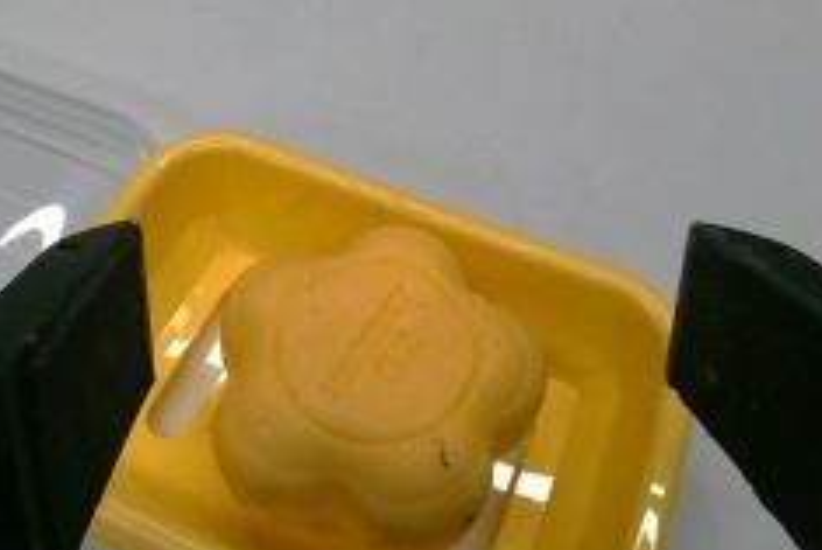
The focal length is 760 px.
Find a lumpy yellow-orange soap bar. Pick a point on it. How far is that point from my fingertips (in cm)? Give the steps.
Where the fingertips would meet: at (405, 285), depth ~ 11.2 cm
Lumpy yellow-orange soap bar: at (386, 390), depth ~ 13.4 cm
Forward = object depth - fingertip depth = 13.4 - 11.2 = 2.2 cm
Right of the fingertips ~ -0.2 cm
Down from the fingertips ~ 2.0 cm
Total distance = sqrt(forward**2 + right**2 + down**2) = sqrt(2.2**2 + (-0.2)**2 + 2.0**2) = 3.0 cm
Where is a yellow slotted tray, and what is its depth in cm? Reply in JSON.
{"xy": [236, 201], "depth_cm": 18.9}
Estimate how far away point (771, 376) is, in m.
0.081
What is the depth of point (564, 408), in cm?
17.2
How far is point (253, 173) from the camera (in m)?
0.182
